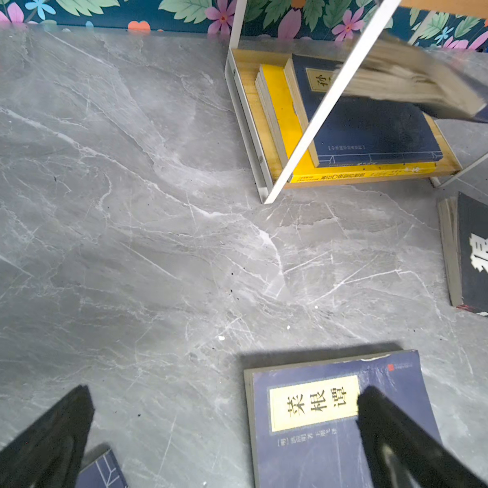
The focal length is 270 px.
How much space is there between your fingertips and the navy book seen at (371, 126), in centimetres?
33.6 cm.
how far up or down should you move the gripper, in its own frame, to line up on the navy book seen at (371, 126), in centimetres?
Up 6.1 cm.
